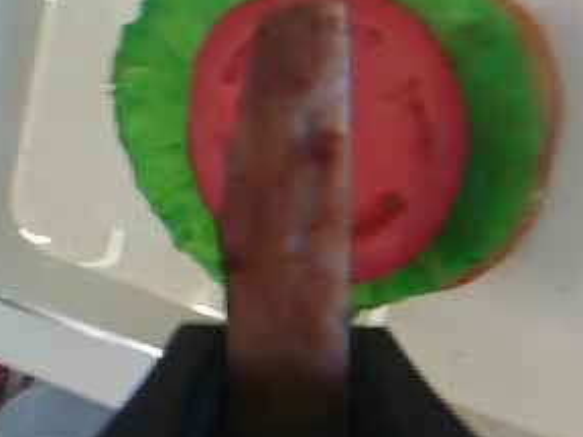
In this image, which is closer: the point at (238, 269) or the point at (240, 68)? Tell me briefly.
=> The point at (238, 269) is in front.
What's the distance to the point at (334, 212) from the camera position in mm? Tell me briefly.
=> It's 104 mm away.
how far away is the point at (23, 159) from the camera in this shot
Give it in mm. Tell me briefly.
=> Looks like 327 mm.
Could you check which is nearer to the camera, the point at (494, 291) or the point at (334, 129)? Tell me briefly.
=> Should be the point at (334, 129).
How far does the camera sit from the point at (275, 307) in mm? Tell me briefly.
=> Somewhere near 103 mm.
